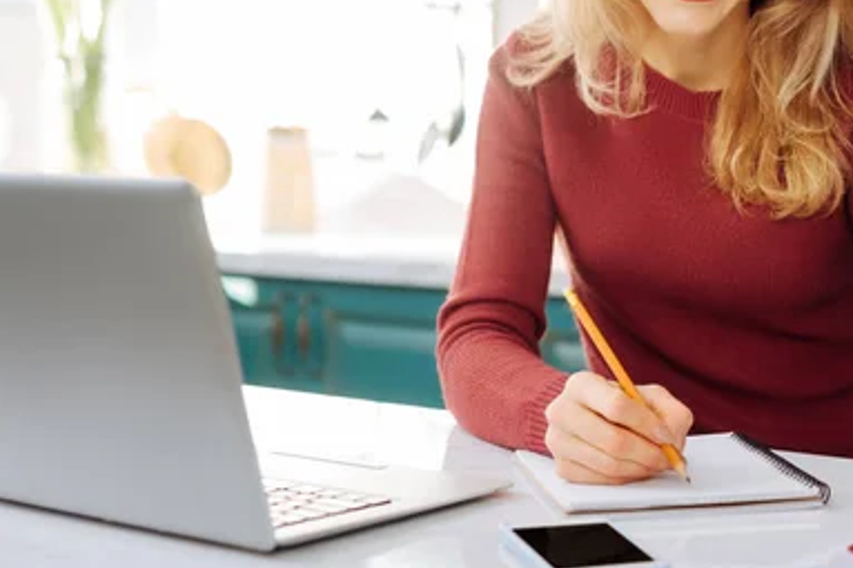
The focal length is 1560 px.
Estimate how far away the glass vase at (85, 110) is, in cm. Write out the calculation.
Opposite edges: (83, 52), (91, 171)
Real size ≈ 25.5 cm
Size in the image = √((91 − 83)² + (171 − 52)²) = 119 px
Depth = focal length × real size / size in the image = 1560 × 25.5 / 119 = 334.3 cm
